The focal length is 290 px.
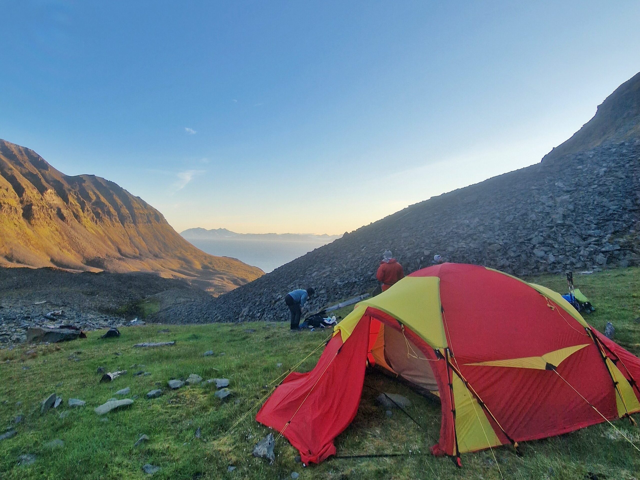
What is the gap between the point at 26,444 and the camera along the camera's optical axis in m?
4.73

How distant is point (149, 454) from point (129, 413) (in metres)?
1.58

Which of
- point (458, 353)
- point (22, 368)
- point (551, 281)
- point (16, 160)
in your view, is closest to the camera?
point (458, 353)

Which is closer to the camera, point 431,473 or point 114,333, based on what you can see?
point 431,473

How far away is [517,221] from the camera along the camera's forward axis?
1861 cm

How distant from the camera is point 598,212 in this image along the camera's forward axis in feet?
54.1

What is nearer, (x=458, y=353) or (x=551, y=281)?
(x=458, y=353)

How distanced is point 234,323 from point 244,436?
14.1 meters

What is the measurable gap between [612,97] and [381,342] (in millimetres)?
52199

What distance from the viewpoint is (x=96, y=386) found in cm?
722

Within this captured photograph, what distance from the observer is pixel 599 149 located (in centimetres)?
2386

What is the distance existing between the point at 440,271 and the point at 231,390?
5334 mm

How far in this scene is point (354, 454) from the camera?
14.5 ft

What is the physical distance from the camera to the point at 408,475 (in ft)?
13.0

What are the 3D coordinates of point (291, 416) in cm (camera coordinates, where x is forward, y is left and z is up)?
(521, 51, -314)

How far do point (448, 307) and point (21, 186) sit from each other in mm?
93734

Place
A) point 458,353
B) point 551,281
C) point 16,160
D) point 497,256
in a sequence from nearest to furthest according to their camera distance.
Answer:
point 458,353 < point 551,281 < point 497,256 < point 16,160

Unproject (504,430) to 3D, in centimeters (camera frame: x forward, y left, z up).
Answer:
(447, -282, -291)

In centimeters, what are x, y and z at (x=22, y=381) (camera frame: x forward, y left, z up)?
(770, 784, -371)

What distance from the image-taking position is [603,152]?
23094mm

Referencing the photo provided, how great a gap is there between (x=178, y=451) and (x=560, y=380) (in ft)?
20.8

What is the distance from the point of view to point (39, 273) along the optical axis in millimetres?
35062

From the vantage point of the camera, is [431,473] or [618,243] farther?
[618,243]
